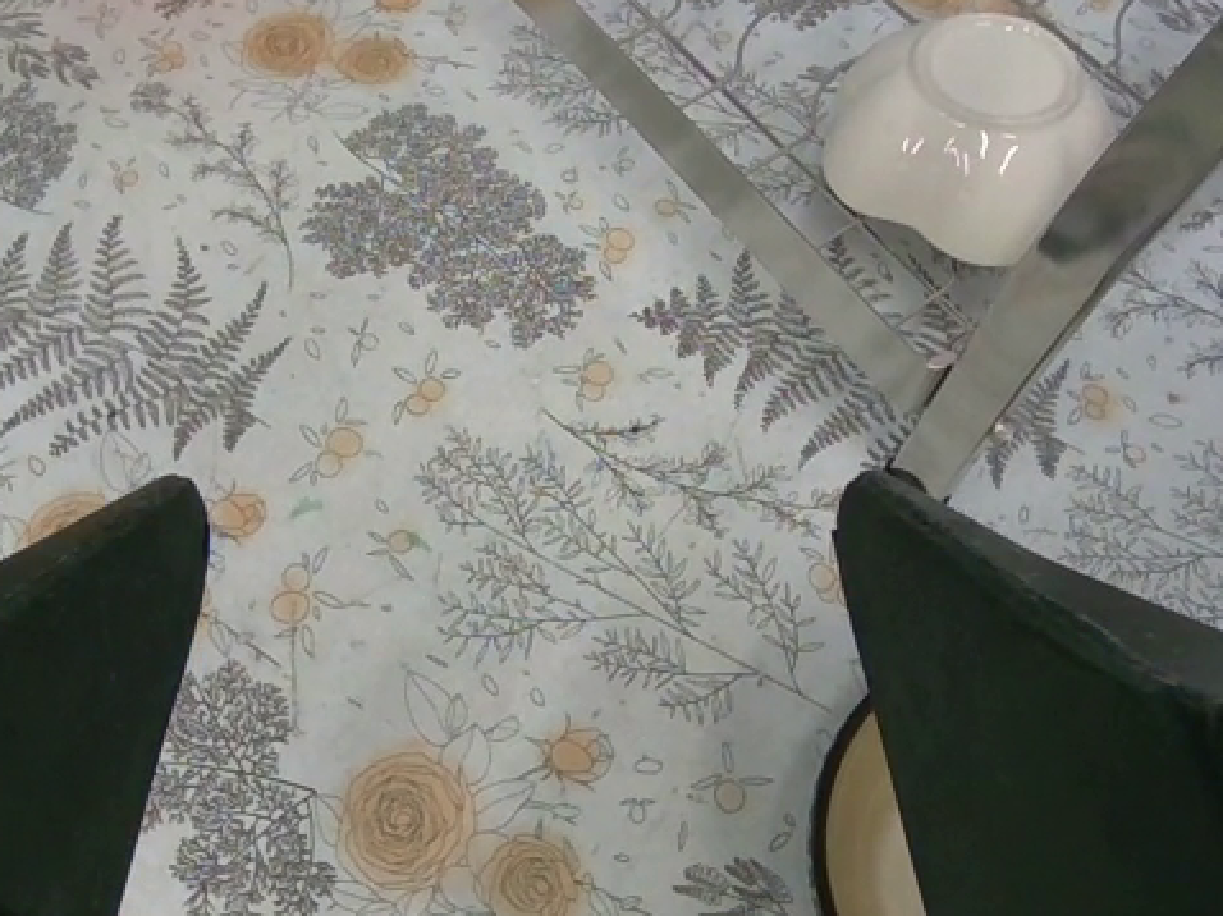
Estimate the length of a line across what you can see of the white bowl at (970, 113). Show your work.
Real size: about 7.8 cm
Edges: (893, 221), (1039, 26)
Size in pixels = sqrt((1039 - 893)^2 + (221 - 26)^2) = 244 px
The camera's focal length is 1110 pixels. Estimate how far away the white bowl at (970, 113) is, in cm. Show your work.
Distance = focal length * real size / size in pixels = 1110 * 7.8 / 244 = 35.5 cm
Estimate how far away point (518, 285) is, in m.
0.424
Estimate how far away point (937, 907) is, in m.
0.114
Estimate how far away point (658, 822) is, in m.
0.330
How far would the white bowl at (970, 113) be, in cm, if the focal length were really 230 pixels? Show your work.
Distance = focal length * real size / size in pixels = 230 * 7.8 / 244 = 7.4 cm
